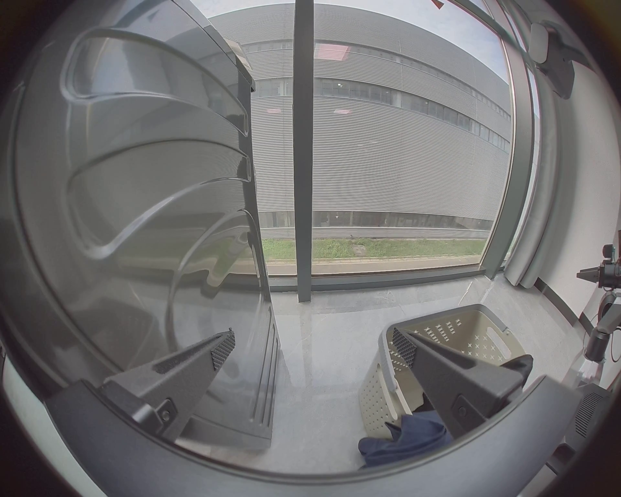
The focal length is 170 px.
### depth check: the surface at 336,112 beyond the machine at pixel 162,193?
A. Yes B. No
A

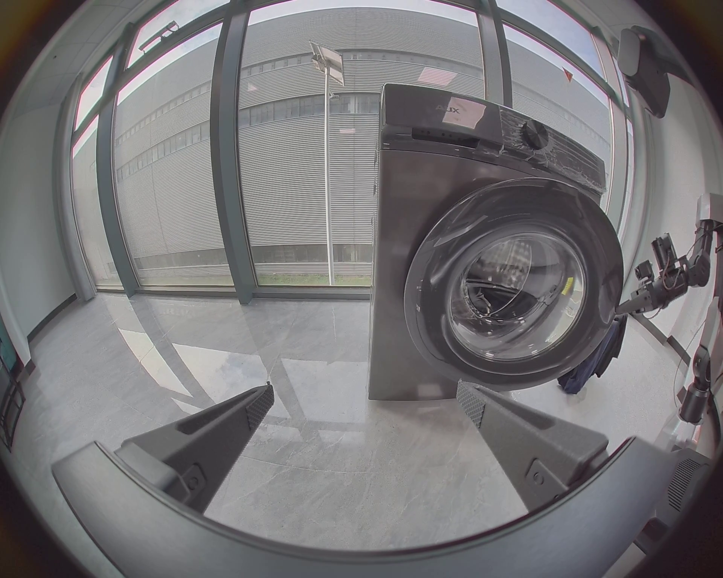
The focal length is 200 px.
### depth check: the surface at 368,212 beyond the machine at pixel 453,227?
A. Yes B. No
A

